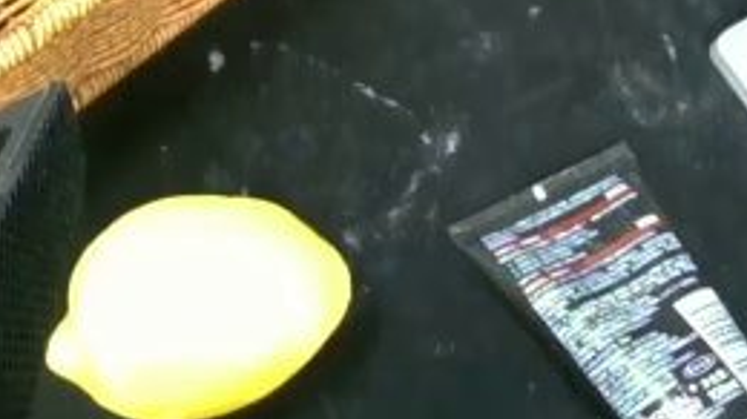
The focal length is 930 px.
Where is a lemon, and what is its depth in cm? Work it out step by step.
Location: (208, 279)
Edge pixels: (121, 415), (270, 204)
Size in pixels = sqrt((270 - 121)**2 + (415 - 204)**2) = 258 px
Actual size ~ 7.2 cm
Depth = focal length * actual size / size in pixels = 930 * 7.2 / 258 = 26.0 cm
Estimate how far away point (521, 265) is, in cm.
31.5
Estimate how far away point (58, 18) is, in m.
0.27
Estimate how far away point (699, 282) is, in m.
0.30
